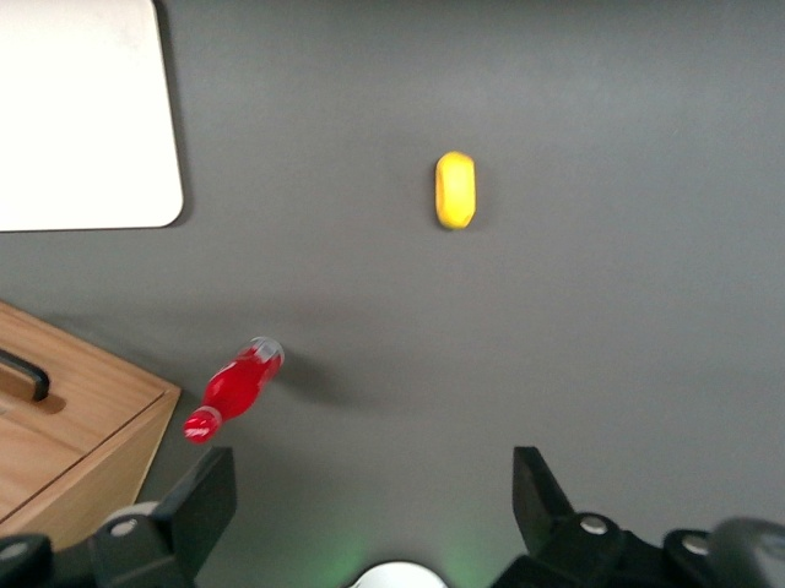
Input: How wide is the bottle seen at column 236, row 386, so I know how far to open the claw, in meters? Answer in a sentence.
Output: Width-wise, the bottle seen at column 236, row 386 comes in at 0.050 meters.
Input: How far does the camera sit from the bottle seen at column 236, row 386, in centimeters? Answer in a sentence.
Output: The distance from the camera to the bottle seen at column 236, row 386 is 49.6 centimeters.
